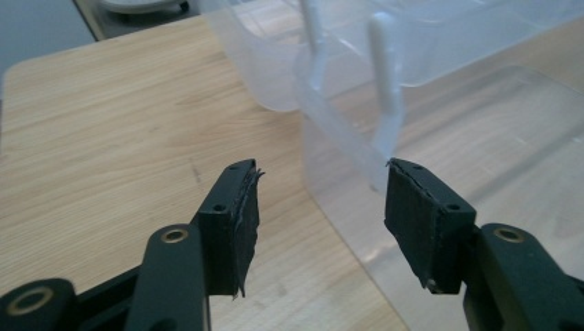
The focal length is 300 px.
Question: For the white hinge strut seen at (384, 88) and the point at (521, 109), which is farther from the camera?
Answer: The point at (521, 109).

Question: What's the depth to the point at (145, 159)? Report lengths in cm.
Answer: Approx. 26.6 cm.

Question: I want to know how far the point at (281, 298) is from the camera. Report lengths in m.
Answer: Approx. 0.191 m.

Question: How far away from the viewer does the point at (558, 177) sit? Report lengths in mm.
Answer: Approx. 244 mm.

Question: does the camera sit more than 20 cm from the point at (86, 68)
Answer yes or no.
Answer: Yes.

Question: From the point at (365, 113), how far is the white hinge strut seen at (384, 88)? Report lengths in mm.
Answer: Approx. 177 mm.

